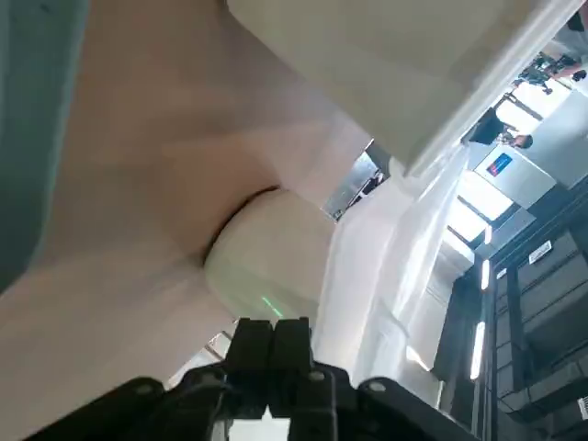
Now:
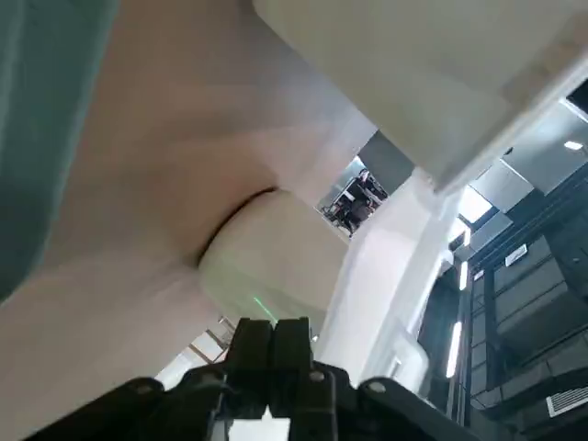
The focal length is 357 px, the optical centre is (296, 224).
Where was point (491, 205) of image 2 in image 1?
[511, 201]
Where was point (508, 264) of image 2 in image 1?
[532, 261]
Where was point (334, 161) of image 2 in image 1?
[339, 159]
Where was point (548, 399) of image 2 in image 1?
[580, 401]
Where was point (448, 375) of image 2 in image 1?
[473, 377]
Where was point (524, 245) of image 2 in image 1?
[548, 242]
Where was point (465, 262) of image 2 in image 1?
[487, 260]
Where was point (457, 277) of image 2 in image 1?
[478, 276]
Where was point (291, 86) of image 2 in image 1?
[282, 86]
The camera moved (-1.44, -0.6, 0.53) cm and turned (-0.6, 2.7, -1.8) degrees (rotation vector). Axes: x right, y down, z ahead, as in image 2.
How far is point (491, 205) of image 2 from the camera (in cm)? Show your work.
Match in image 1: (511, 201)
Lens distortion: small
Without the rotation = (511, 201) rotated by (0.6, -2.7, 1.8) degrees = (489, 204)
Parallax in x = 489 - 491 = -2 px, too small to triangulate
Depth ≈ 606.9 cm
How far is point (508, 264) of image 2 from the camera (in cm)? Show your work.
Match in image 1: (532, 261)
Lens distortion: small
Without the rotation = (532, 261) rotated by (0.6, -2.7, 1.8) degrees = (507, 263)
Parallax in x = 507 - 508 = -1 px, too small to triangulate
Depth ≈ 585.4 cm
